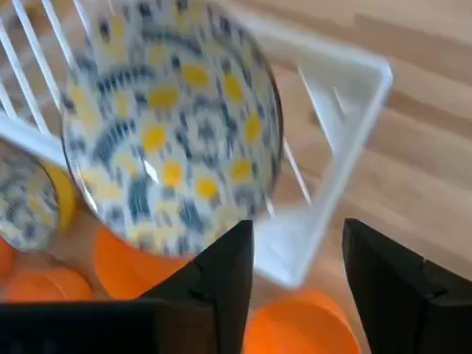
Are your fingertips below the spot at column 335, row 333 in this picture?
no
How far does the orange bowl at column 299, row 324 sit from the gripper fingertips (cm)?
29.2
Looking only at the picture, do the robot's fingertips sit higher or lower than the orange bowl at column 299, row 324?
higher
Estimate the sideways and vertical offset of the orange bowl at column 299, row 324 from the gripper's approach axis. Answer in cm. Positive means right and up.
(1.9, -22.6)
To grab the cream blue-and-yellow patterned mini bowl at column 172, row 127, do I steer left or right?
left
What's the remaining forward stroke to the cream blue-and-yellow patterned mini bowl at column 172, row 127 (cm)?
9.1
